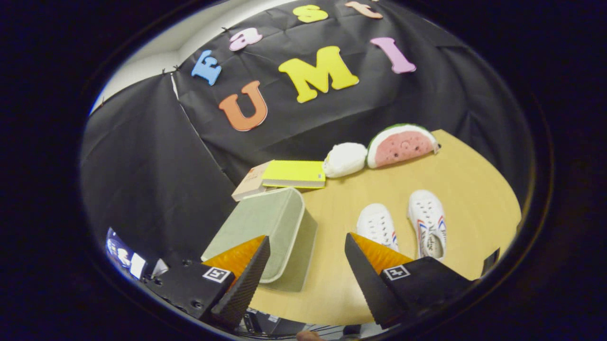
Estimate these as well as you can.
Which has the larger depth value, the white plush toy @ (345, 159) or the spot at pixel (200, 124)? the spot at pixel (200, 124)
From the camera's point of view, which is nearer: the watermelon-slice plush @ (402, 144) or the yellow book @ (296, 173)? the watermelon-slice plush
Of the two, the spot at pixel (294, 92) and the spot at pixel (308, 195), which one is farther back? the spot at pixel (294, 92)
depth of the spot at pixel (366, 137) 75.7 centimeters
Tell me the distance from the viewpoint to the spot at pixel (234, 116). 78.4 centimeters
